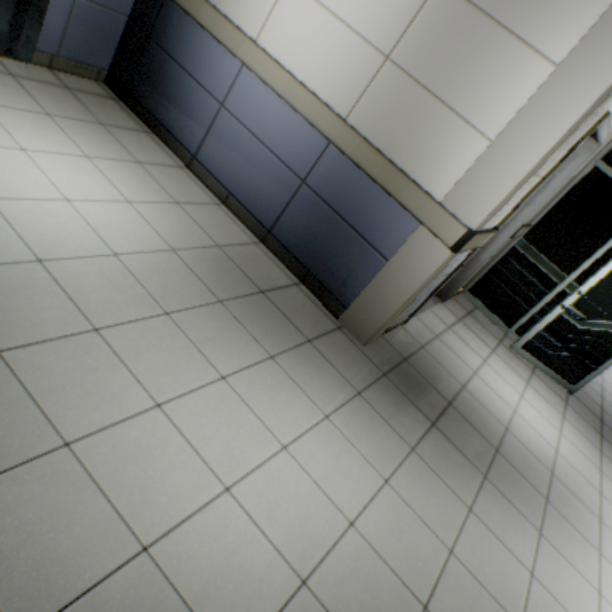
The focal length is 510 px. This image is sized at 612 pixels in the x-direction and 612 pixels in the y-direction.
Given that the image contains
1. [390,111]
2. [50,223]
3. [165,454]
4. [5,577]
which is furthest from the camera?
[390,111]

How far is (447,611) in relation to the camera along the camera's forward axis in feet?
7.98

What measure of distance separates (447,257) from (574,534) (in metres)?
2.27

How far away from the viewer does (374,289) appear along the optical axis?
3.95m

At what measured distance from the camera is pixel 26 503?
160cm

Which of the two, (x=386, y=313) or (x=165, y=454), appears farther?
(x=386, y=313)

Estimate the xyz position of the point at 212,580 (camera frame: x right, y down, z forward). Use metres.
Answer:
(-0.35, 1.03, 1.80)

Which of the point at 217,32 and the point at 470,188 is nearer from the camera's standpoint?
the point at 470,188

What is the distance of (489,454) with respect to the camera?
398cm

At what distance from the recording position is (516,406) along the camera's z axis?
511 centimetres

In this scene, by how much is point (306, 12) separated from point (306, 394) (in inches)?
109

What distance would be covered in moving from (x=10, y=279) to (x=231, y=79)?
2.71 metres

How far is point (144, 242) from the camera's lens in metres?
3.28

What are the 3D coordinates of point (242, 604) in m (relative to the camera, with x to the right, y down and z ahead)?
(-0.24, 1.12, 1.80)

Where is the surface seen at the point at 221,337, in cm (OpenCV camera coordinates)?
(-51, 20, 301)

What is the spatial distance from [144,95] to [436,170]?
277 cm

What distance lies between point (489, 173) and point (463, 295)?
3.66m

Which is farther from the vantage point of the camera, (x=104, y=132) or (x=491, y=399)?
(x=491, y=399)

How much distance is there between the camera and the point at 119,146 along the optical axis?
4120 millimetres

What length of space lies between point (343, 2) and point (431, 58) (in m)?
0.77

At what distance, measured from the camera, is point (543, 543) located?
3.46m

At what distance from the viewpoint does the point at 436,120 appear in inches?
143

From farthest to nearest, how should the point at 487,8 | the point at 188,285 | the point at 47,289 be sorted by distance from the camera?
the point at 487,8, the point at 188,285, the point at 47,289
